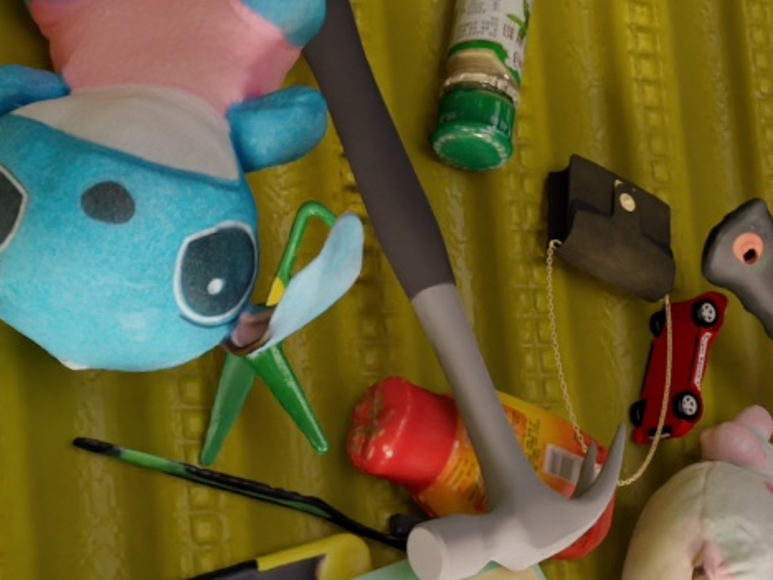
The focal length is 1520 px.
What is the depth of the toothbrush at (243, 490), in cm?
68.0
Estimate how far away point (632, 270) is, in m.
0.760
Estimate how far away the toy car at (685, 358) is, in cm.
81.7
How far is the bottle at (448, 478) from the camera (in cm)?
72.6
